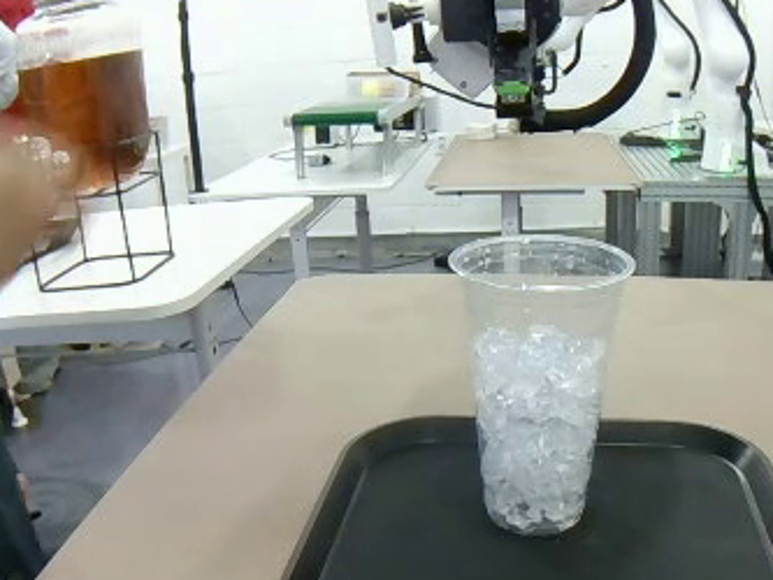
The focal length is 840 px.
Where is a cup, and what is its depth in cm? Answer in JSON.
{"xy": [542, 293], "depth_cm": 37.4}
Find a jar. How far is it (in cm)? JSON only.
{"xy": [82, 89], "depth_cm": 85.0}
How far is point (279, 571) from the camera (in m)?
0.435
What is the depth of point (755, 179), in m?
2.134
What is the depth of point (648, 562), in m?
0.430
